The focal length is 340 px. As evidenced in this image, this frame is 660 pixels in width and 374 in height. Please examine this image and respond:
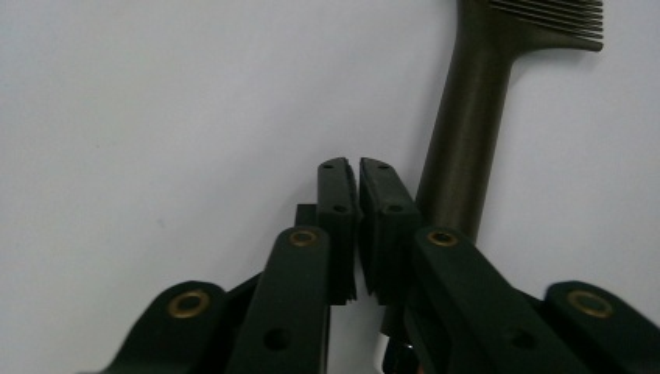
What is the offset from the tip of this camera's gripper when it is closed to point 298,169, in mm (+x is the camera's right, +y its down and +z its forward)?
(-21, -8, 6)

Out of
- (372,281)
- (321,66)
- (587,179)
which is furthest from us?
(321,66)

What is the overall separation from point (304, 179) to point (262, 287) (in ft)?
0.208

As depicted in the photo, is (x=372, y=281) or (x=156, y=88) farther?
(x=156, y=88)

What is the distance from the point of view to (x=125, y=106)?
135 millimetres

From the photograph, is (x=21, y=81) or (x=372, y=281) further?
(x=21, y=81)

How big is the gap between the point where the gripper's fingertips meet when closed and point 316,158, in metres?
0.020

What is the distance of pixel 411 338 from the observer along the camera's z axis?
6.9 centimetres

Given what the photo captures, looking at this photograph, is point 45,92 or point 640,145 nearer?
point 640,145

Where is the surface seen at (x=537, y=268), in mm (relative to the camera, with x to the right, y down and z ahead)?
(61, 24, 98)

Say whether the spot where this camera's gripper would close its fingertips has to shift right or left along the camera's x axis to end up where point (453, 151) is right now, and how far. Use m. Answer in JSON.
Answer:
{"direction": "right", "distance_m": 0.027}

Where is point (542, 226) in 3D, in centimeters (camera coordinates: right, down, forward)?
(6.4, 1.2, 10.1)

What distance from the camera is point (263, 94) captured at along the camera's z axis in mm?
127

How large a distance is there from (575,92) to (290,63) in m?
0.099

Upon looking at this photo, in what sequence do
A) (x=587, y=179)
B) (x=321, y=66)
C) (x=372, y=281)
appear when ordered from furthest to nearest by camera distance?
(x=321, y=66), (x=587, y=179), (x=372, y=281)

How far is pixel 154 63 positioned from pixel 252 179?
7.0 centimetres

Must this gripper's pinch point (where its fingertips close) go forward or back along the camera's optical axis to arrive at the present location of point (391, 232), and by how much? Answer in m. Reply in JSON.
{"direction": "back", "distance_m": 0.037}

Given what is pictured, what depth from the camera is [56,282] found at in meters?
0.118

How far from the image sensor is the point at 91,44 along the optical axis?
147 mm

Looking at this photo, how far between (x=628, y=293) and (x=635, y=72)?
7.1 cm

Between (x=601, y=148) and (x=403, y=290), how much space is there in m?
0.082

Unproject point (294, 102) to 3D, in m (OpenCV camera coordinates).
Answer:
(-0.013, -0.031, 0.124)

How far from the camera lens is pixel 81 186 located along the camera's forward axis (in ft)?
0.420

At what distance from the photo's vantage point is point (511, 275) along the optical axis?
9.9 cm

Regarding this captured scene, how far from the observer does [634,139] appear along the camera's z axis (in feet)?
0.341

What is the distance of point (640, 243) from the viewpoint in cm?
9.6
